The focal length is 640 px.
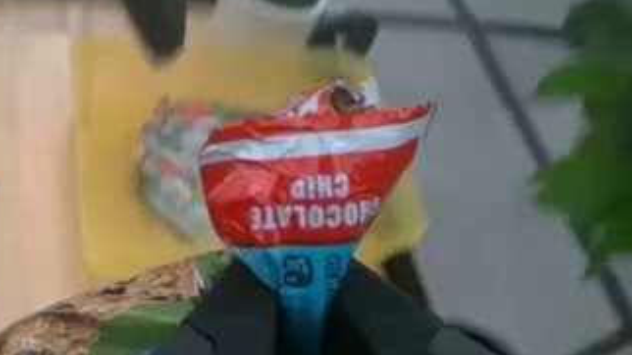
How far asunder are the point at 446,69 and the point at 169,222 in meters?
1.85

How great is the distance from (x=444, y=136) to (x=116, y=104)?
1.57 metres

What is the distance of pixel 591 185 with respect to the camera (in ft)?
0.74

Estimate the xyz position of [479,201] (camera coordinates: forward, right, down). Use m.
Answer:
(1.884, 0.456, 0.067)

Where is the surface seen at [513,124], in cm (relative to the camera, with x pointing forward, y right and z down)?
(214.7, 62.3, -17.2)

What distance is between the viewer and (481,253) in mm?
1774

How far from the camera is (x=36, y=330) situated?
4.29 inches

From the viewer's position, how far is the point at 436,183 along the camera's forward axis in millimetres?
1859

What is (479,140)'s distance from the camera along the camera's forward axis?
2.04 meters

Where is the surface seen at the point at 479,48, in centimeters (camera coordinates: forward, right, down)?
(233.6, 56.6, -45.9)

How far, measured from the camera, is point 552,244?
1.90m

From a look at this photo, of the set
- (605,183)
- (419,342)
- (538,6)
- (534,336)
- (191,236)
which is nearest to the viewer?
(419,342)

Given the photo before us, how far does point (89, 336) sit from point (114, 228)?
0.36 metres

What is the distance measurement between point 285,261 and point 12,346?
5.8 cm

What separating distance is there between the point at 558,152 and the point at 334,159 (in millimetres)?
2214

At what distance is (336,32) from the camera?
2.061 ft

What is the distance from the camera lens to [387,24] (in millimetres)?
2214

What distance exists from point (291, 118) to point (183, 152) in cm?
41.4

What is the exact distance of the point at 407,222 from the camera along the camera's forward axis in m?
0.50

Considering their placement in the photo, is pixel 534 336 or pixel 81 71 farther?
pixel 534 336

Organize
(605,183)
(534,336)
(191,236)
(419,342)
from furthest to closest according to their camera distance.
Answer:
(534,336) → (191,236) → (605,183) → (419,342)

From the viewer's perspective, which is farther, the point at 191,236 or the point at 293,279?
the point at 191,236
